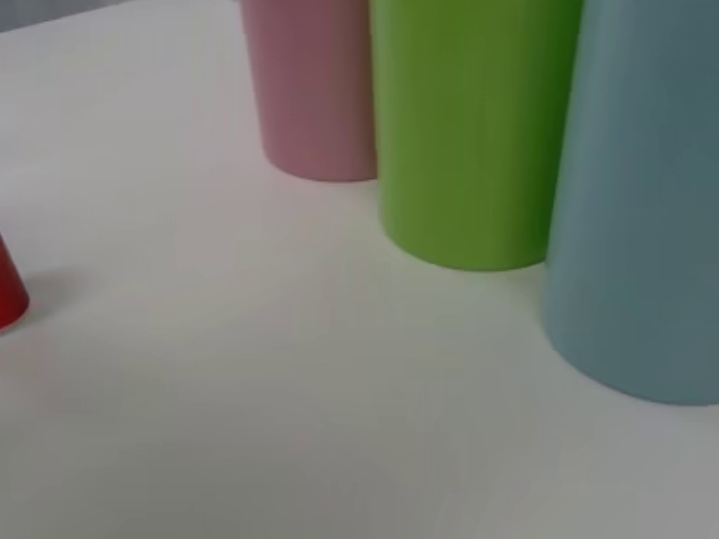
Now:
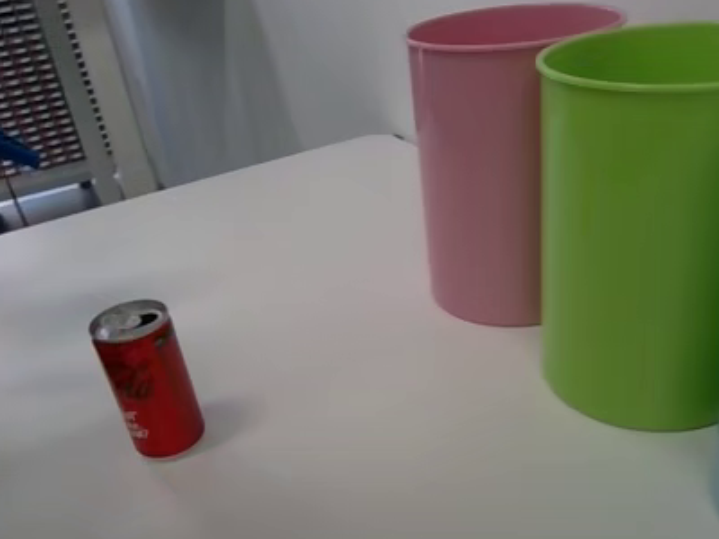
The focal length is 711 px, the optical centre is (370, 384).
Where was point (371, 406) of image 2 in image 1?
[209, 267]
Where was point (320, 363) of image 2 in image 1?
[151, 227]
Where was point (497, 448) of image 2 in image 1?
[340, 297]
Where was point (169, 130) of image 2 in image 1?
out of view
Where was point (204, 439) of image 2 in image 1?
[28, 313]
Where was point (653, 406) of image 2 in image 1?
[487, 247]
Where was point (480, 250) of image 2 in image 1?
[311, 99]
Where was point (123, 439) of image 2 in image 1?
out of view
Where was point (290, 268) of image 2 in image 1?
[107, 130]
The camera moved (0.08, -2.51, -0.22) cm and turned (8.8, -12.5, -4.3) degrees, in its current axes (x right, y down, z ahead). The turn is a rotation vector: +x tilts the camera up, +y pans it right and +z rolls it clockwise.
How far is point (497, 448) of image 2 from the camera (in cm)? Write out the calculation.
Match in image 1: (340, 297)
Lens distortion: small
With the camera's turn undone = (340, 297) rotated by (-8.8, 12.5, 4.3) degrees = (499, 410)
Disparity in y = 410 - 448 = -38 px
Pixels from centre = 410 - 384 = 26 px
Depth = (focal length × move down - pixels from centre × move ahead) / disparity = (711 × (-2.51) - 26 × (-0.22)) / (-38) = (-1784.61 - (-5.72)) / (-38) = -1778.89 / (-38) = 46.8 cm
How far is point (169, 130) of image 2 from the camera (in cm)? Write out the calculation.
Match in image 1: out of view, so can't triangulate
Depth by eye ≈ 252.8 cm
